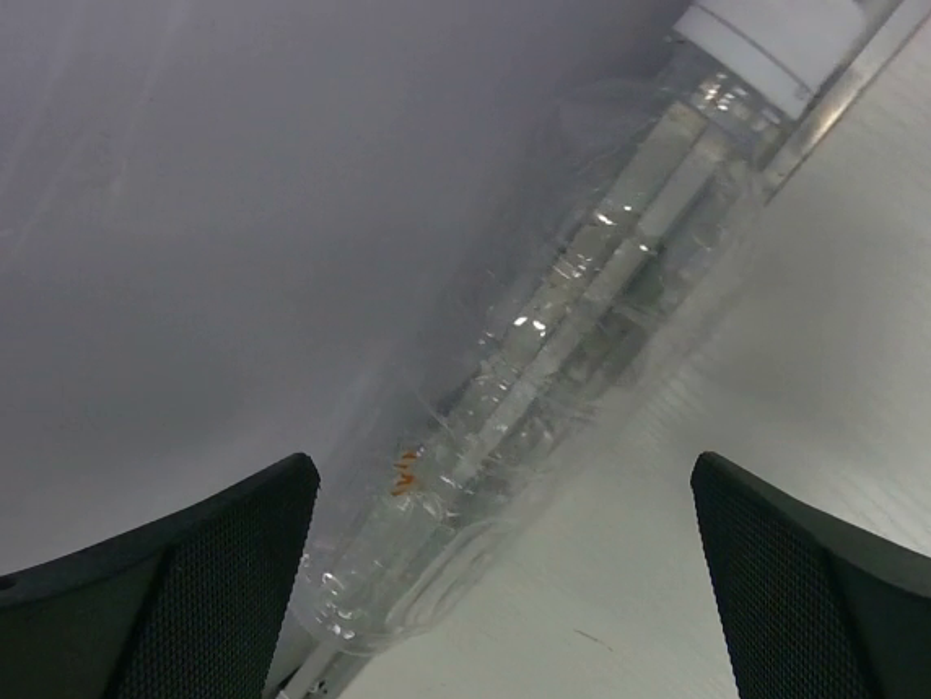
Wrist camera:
What distance is the white cap at pixel [783, 44] from the camera at in mm? A rough figure will do. Spell it out.
one hundred forty-seven millimetres
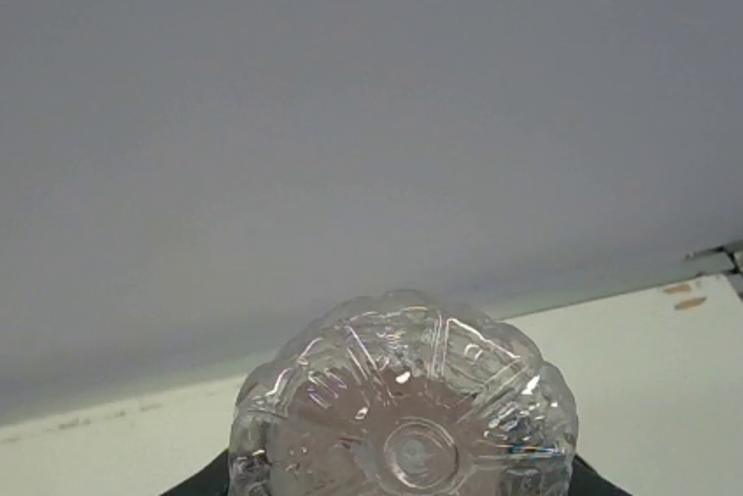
What distance is the bottle at pixel [400, 453] from the camera at in mm? A rough figure will do. Spell it out.
ninety-eight millimetres
